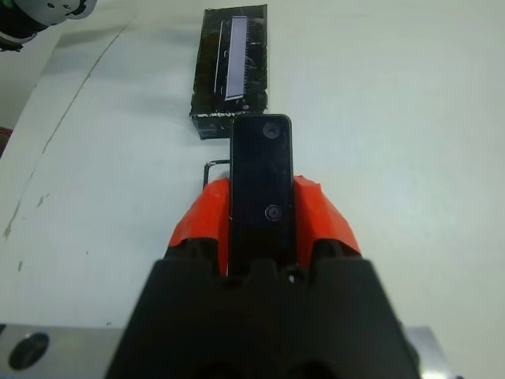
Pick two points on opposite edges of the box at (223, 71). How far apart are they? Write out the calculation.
Physical size ≈ 5.3 cm
Endpoints: (196, 71), (266, 71)
Size in the image = 266 − 196 = 70 px
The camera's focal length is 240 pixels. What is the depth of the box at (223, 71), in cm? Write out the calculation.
Distance = focal length × physical size ÷ size in the image = 240 × 5.3 ÷ 70 = 18.2 cm
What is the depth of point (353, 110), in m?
0.18
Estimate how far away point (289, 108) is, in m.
0.18
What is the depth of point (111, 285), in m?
0.15
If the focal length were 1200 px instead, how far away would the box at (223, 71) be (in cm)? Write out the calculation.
Distance = focal length × physical size ÷ size in the image = 1200 × 5.3 ÷ 70 = 90.9 cm
